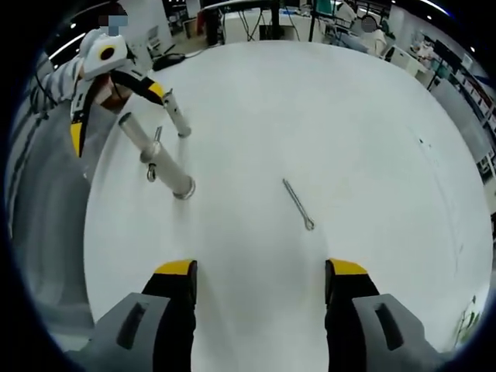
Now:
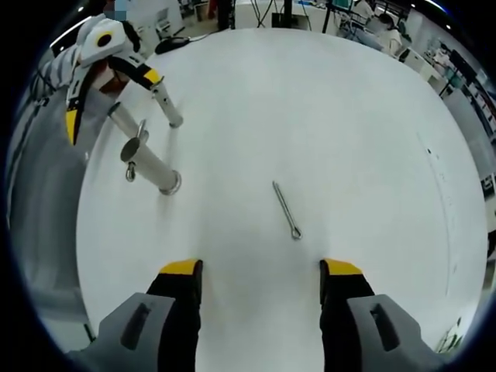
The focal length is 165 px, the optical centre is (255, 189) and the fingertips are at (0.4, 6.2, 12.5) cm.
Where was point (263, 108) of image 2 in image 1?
[264, 115]
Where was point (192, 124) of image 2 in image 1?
[200, 133]
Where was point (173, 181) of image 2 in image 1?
[188, 186]
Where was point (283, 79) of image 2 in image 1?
[279, 87]
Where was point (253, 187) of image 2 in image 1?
[265, 186]
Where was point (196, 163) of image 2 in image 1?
[208, 168]
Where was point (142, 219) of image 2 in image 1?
[157, 224]
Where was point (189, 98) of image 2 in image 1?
[194, 110]
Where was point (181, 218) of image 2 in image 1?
[198, 221]
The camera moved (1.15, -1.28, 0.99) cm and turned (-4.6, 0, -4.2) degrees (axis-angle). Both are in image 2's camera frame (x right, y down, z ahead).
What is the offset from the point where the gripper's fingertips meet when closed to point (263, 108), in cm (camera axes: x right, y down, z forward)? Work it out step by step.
In image 1: (264, 115)
Lens distortion: small
With the camera's turn undone = (264, 115) rotated by (4.6, 0, 4.2) degrees = (270, 99)
Parallax in y = 99 - 108 = -9 px, too small to triangulate
Estimated depth ≈ 17.5 cm
Right of the camera ≈ 0.9 cm
Down from the camera ≈ -9.4 cm
Offset = (right, down, depth) - fingertips = (0.9, -9.4, 17.5) - (0.4, 6.2, 12.5) = (0.5, -15.6, 5.0) cm
Between the fingers? no
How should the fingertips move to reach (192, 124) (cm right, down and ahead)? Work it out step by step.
In image 1: (200, 133)
Lens distortion: too large to triangulate
Estimated depth ≈ 17.0 cm
Right of the camera ≈ -7.3 cm
Down from the camera ≈ -7.6 cm
Offset = (right, down, depth) - fingertips = (-7.3, -7.6, 17.0) - (0.4, 6.2, 12.5) = (-7.7, -13.8, 4.5) cm
Between the fingers? no
